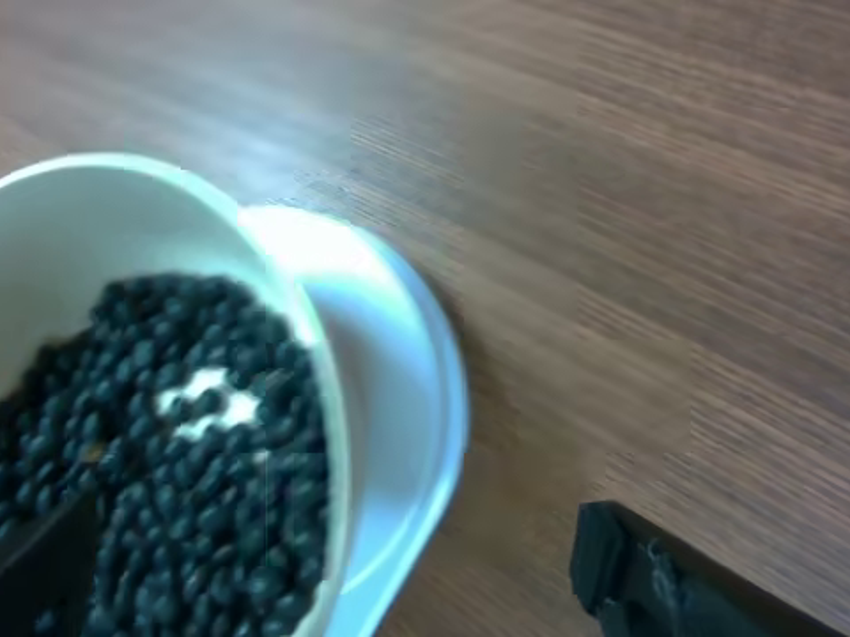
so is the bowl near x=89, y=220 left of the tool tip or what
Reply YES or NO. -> YES
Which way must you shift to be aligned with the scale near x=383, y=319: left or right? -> Right
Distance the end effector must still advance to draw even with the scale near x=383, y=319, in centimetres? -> ~10 centimetres
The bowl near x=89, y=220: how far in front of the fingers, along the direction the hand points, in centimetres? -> ~10 centimetres
